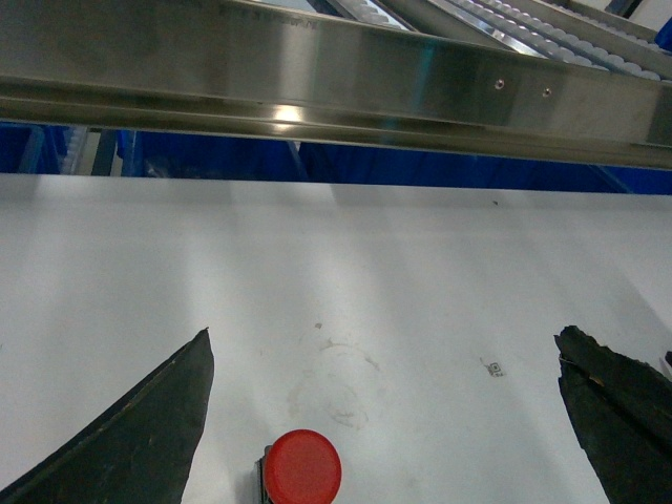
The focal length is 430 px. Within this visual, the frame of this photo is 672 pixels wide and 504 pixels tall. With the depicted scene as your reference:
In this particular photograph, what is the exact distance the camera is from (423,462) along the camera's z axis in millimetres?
302

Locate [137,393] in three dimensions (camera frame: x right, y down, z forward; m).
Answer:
(-0.038, 0.024, 0.078)

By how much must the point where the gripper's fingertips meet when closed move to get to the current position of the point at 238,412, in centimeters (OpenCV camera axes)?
(-8.1, 7.9, 18.8)

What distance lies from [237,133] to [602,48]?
71.5 centimetres

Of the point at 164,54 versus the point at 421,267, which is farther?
the point at 421,267

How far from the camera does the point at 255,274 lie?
1.200 feet

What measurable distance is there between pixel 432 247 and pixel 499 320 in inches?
3.96

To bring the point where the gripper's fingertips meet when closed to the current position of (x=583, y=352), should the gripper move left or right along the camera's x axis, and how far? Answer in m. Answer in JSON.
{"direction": "right", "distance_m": 0.041}

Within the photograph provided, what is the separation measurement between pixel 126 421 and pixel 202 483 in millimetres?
219

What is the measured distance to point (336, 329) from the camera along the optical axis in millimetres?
353

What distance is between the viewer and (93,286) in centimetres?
31.9

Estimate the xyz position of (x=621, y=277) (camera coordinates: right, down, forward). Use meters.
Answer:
(0.336, 0.018, 0.513)

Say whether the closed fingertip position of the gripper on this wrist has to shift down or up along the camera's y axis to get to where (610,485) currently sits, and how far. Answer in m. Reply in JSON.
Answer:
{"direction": "down", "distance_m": 0.021}

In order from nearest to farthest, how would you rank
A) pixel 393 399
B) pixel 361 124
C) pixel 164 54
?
pixel 164 54, pixel 393 399, pixel 361 124

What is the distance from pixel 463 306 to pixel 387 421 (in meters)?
0.15

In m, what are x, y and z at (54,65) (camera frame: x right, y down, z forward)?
(-0.188, -0.128, 0.273)

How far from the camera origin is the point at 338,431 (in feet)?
0.98

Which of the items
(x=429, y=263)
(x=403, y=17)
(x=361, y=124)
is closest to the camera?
(x=361, y=124)

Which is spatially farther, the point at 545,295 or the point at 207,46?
the point at 545,295

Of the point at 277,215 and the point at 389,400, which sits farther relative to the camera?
the point at 277,215

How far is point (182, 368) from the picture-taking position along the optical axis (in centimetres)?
8.4

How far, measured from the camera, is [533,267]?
47.7 centimetres

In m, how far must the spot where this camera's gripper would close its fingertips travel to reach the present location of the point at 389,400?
0.24

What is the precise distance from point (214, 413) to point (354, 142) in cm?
24.4

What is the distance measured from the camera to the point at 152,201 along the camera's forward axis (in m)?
0.39

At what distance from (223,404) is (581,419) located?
24.8cm

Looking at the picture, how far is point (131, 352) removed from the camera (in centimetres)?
29.5
